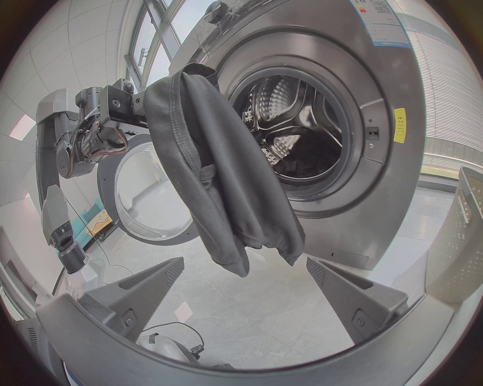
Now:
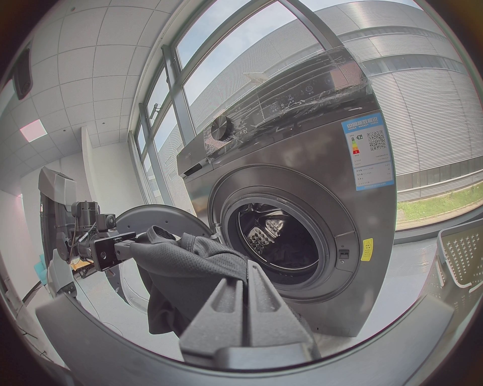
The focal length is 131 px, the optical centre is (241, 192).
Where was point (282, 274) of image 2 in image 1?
[294, 184]
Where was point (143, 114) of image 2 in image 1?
[131, 65]
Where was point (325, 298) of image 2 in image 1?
[347, 208]
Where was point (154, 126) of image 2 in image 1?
[144, 72]
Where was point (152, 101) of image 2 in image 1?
[138, 48]
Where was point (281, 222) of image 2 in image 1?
[291, 138]
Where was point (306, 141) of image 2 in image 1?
[309, 3]
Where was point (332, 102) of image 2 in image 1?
out of view
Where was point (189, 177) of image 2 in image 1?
hidden
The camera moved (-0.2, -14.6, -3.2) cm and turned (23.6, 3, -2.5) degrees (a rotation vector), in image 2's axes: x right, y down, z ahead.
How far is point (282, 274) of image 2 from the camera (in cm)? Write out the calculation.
In image 1: (294, 184)
Lens distortion: too large to triangulate
Estimated depth: about 40.8 cm
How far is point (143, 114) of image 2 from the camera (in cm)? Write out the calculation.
In image 1: (131, 65)
Lens distortion: too large to triangulate
Estimated depth: about 218.9 cm
